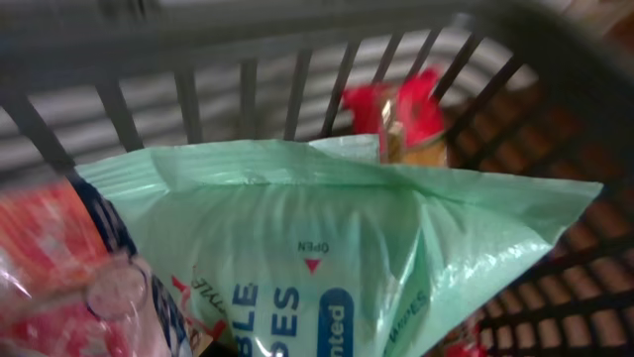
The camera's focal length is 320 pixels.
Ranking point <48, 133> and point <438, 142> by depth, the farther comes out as point <438, 142>.
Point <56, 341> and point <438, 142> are 0.27 m apart.
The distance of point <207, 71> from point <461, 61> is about 0.20 m.
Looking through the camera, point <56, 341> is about 0.15 m away.
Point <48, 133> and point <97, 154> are 0.03 m apart.
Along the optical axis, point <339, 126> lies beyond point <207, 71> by 0.10 m.
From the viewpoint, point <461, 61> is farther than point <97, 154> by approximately 0.08 m.
